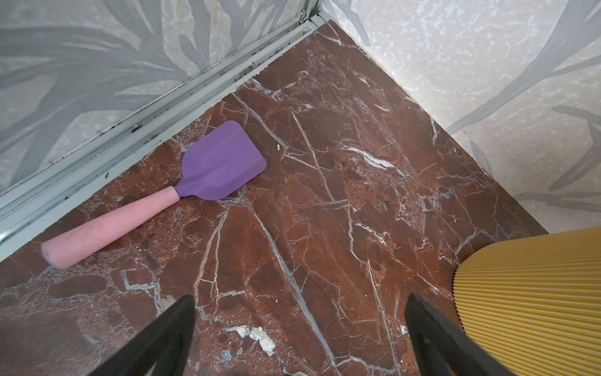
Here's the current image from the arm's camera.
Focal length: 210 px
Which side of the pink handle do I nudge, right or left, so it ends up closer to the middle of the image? Left.
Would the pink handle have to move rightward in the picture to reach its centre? Yes.
